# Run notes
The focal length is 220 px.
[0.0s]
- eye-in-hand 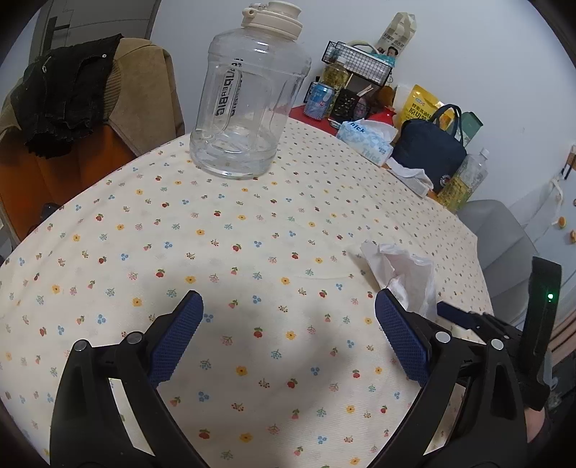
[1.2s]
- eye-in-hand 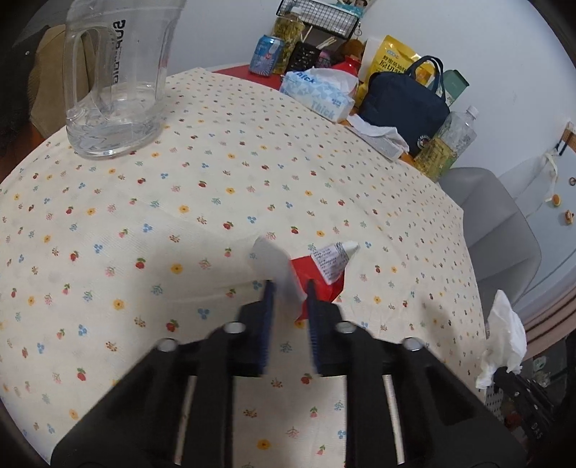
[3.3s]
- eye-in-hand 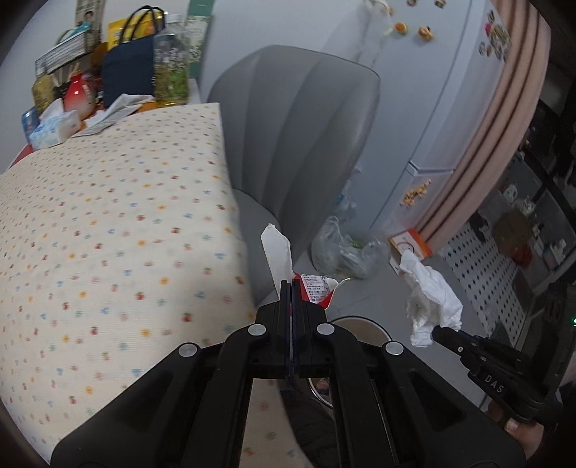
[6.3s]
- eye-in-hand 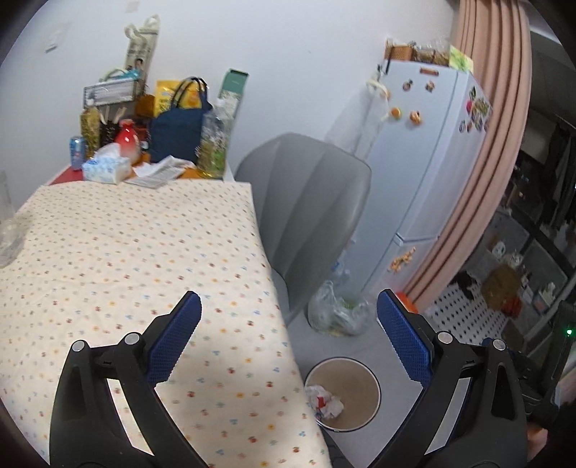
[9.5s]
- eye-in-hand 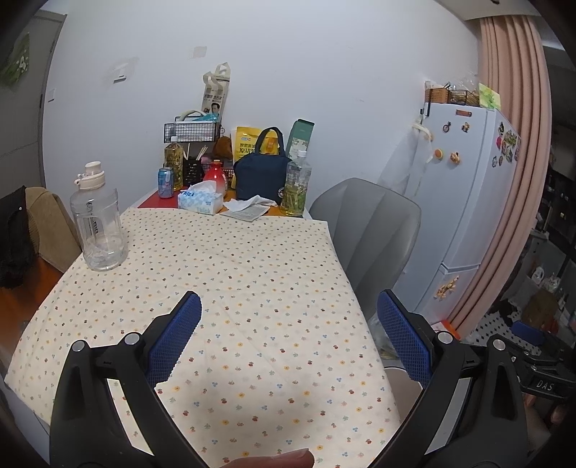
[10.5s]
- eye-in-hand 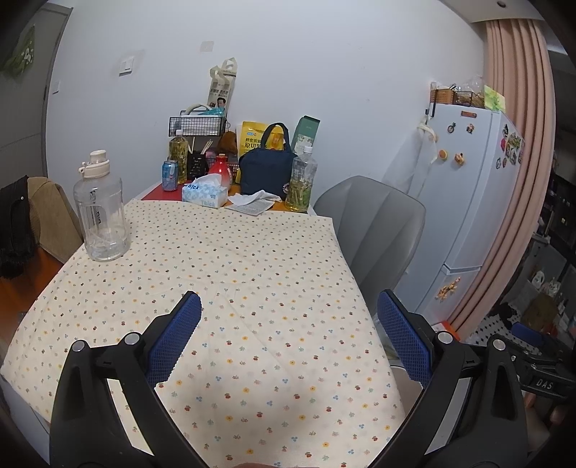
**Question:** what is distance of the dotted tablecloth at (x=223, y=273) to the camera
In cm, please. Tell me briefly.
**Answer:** Close to 42.6 centimeters.

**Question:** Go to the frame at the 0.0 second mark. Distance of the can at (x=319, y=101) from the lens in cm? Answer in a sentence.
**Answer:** It's about 56.0 centimeters away.

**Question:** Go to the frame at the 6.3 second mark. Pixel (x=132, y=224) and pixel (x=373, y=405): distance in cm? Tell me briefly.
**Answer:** About 77.2 centimeters.

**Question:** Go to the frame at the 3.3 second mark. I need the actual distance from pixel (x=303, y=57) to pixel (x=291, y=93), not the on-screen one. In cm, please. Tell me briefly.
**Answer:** Approximately 11.5 centimeters.

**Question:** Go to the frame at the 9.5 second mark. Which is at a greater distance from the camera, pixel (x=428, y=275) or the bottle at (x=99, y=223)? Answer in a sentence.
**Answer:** My answer is pixel (x=428, y=275).

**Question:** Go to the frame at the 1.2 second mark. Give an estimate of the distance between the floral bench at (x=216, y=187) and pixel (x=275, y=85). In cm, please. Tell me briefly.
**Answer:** Around 39.6 centimeters.

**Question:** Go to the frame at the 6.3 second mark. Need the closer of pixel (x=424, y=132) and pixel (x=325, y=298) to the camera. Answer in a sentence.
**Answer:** Pixel (x=424, y=132) is closer.

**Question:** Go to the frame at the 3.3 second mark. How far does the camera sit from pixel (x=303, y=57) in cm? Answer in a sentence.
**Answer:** I'd say 44.9 centimeters.

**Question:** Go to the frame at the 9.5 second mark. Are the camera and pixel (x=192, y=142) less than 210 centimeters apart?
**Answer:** yes

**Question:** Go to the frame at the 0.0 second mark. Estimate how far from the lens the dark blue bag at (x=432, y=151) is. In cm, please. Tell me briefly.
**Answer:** 53.3 centimeters or so.

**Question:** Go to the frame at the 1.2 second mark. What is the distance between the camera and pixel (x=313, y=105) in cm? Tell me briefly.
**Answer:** 37.3 centimeters or so.

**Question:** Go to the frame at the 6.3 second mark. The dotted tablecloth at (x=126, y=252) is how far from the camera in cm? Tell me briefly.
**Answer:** Looks like 29.9 centimeters.

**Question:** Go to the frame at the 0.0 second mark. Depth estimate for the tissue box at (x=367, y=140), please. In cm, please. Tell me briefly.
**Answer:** About 47.2 centimeters.

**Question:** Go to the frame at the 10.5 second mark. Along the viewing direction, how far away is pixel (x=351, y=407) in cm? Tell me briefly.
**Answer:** Roughly 21.7 centimeters from the viewpoint.

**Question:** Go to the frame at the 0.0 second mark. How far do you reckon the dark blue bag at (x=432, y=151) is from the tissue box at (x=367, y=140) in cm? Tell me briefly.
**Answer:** Somewhere around 25.4 centimeters.

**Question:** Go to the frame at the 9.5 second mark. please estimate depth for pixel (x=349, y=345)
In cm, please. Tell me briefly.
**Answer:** Around 33.1 centimeters.

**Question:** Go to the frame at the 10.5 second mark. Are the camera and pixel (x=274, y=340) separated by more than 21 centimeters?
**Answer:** yes

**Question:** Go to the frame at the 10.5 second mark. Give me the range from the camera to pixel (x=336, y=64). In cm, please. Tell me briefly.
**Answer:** Approximately 90.0 centimeters.

